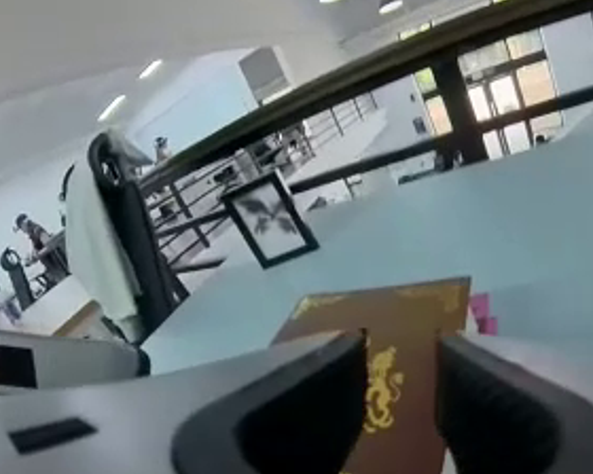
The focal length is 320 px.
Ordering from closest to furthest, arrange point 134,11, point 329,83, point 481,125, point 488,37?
point 488,37 < point 481,125 < point 329,83 < point 134,11

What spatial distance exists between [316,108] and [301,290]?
1.512 feet

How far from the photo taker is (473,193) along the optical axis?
0.439 metres

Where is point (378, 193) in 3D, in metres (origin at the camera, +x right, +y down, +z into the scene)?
(0.166, -0.088, 0.644)

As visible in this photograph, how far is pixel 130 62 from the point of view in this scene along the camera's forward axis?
3.030 m

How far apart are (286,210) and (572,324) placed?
1.441 ft

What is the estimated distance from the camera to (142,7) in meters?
2.986

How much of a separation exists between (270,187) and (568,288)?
44.6 cm

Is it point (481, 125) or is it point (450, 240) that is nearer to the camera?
point (450, 240)

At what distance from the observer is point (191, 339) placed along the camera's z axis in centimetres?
52.0

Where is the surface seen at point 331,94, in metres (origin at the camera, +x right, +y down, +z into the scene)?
(0.068, -0.324, 0.684)

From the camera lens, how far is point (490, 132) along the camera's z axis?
569 mm

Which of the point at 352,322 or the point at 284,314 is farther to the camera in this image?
the point at 284,314

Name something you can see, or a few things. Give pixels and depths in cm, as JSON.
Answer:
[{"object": "brown book", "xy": [378, 326], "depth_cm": 20.9}]

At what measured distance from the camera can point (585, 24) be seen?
3.397 meters

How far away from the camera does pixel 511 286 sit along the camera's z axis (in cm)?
26.0

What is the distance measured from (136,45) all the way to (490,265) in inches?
153.64

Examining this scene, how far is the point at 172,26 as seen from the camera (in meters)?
3.309
